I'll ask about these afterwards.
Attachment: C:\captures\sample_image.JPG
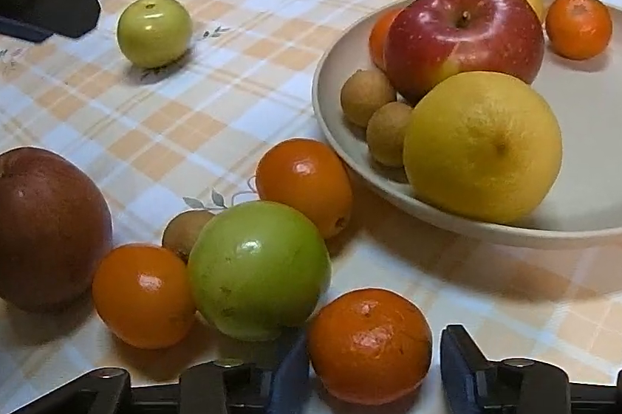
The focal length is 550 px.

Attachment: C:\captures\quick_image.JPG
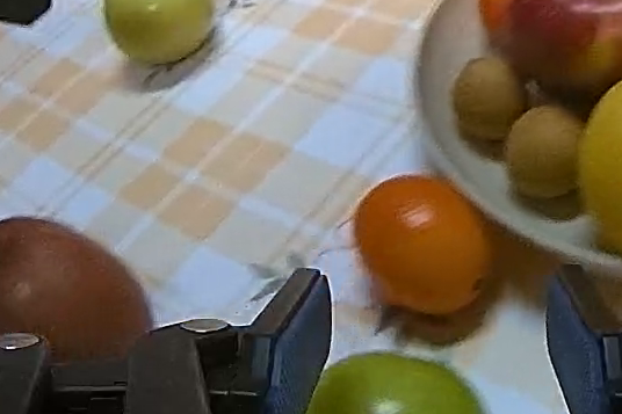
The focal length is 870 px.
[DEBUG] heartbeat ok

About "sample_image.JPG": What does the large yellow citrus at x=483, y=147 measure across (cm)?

Maybe 5.4 cm.

